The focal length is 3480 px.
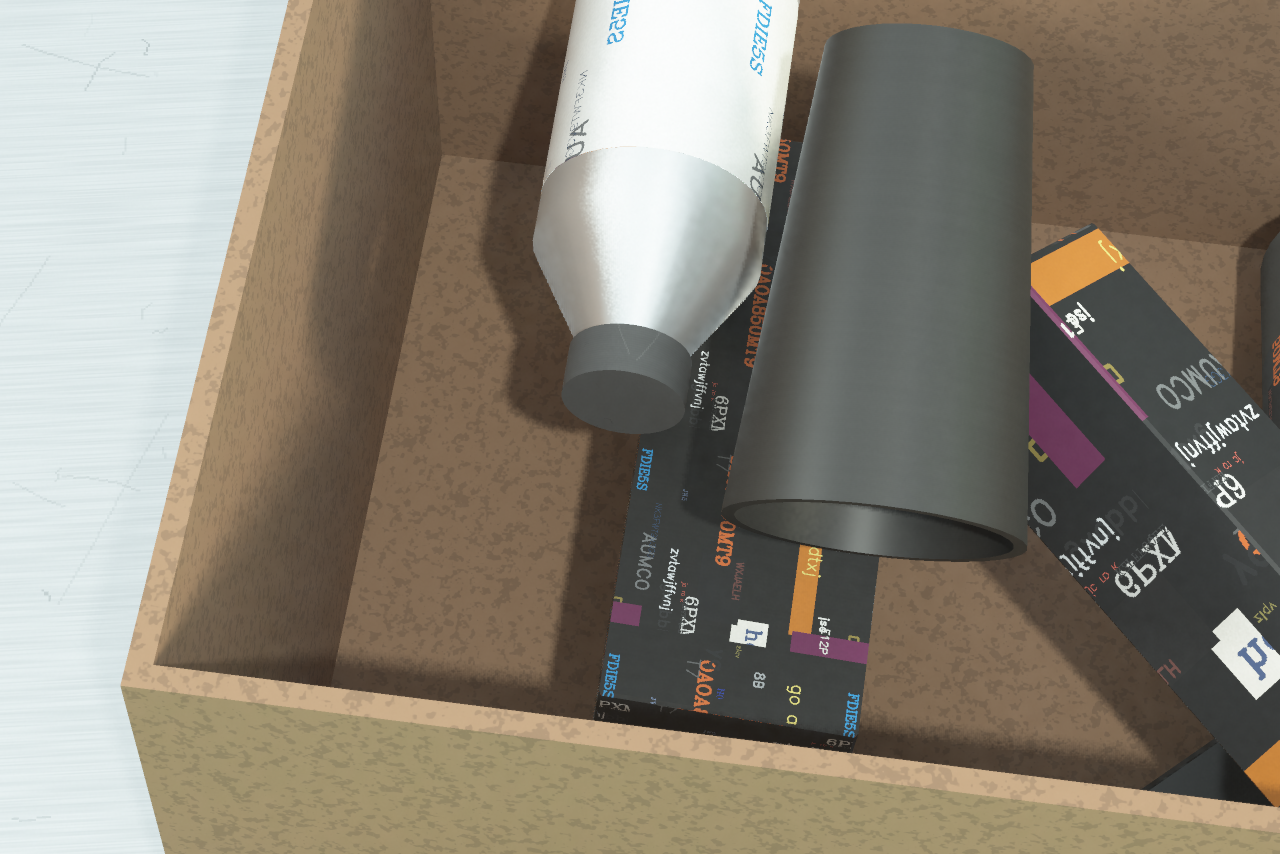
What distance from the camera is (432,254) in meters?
1.016

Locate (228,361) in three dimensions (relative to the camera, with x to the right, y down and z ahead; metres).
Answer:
(-0.088, -0.014, 0.741)

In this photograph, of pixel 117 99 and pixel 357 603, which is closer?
pixel 357 603

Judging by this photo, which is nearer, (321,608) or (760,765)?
(760,765)

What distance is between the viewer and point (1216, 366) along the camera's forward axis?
820 millimetres

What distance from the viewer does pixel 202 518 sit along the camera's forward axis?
2.404ft

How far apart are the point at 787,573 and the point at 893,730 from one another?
0.108 meters

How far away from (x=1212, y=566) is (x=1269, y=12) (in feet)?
0.653

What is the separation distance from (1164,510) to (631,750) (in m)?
0.168

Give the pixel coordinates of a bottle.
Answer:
[659,191]

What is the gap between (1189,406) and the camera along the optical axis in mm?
805

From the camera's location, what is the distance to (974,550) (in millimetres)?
795

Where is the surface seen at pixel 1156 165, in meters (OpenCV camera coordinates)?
(0.147, -0.075, 0.991)

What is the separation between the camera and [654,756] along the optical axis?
0.691m

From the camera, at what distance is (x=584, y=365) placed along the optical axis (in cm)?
82.7

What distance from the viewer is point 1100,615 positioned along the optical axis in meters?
0.954

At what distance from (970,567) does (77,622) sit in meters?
0.246
